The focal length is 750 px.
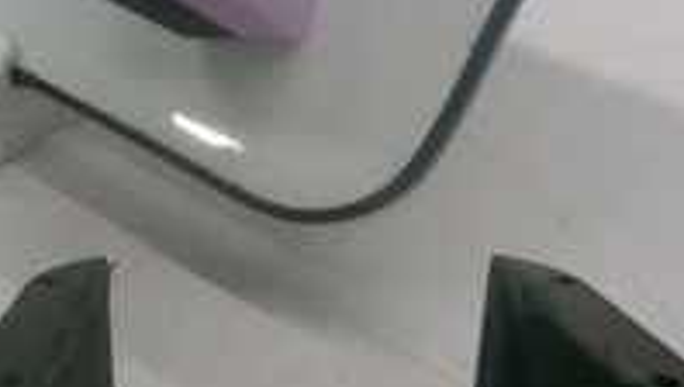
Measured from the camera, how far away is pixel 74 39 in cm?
18.5

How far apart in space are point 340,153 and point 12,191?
0.094 m

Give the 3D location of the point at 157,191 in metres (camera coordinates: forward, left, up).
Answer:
(0.204, 0.051, 0.001)

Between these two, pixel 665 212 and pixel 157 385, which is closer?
pixel 157 385

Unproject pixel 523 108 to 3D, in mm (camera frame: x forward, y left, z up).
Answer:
(265, -59, 27)

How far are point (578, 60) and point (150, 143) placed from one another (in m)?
0.177

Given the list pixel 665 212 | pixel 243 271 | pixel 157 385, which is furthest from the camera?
pixel 665 212

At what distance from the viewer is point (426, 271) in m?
0.201

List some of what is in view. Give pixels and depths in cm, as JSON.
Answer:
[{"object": "board", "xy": [326, 67], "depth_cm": 16.8}]

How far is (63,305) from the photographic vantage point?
0.271ft

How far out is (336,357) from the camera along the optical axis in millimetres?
174

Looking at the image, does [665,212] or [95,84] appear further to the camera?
[665,212]

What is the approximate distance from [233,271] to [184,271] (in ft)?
0.040

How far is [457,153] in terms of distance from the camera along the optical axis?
0.240 metres

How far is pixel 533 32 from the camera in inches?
11.99

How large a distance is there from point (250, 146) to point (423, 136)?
0.126 feet

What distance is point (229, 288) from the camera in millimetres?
183

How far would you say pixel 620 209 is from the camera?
0.235 metres
